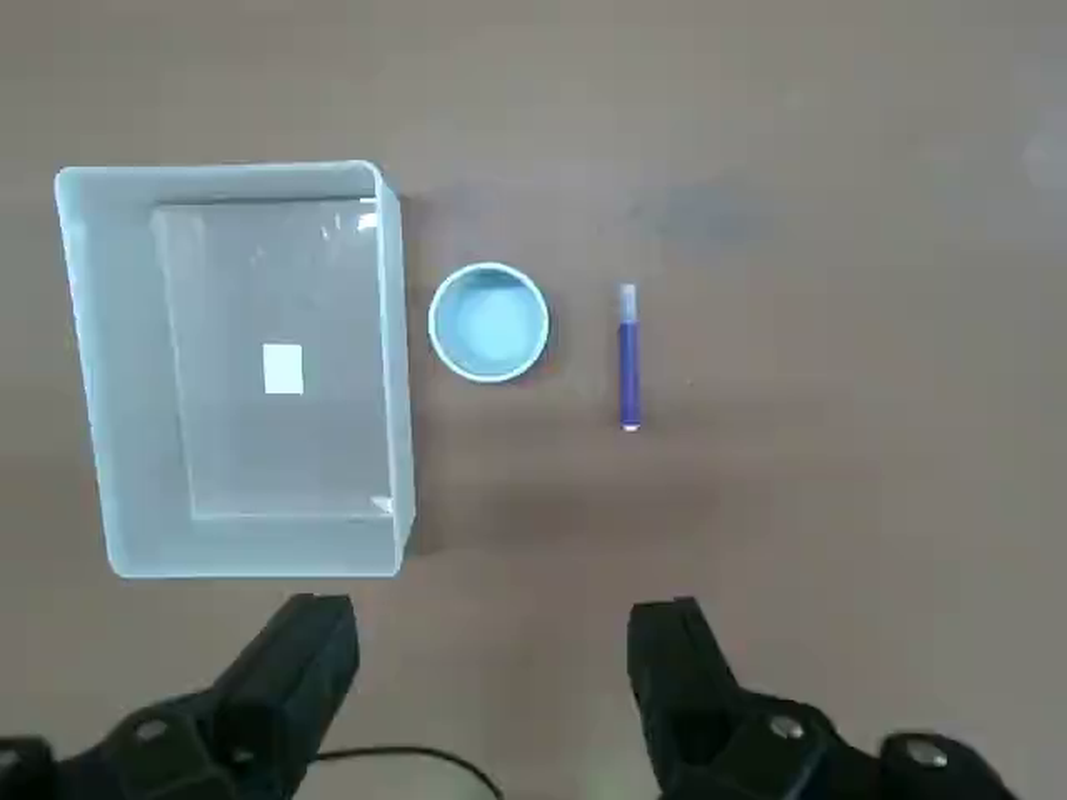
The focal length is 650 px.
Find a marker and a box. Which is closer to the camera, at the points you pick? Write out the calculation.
Marker: at (629, 369), depth ≈ 57.5 cm
Box: at (90, 369), depth ≈ 49.4 cm
Depths: 49.4 < 57.5
Closer: box
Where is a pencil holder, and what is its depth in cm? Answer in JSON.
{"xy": [490, 324], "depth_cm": 58.0}
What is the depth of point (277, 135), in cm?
55.5
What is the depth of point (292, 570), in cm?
52.3
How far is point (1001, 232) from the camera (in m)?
0.560
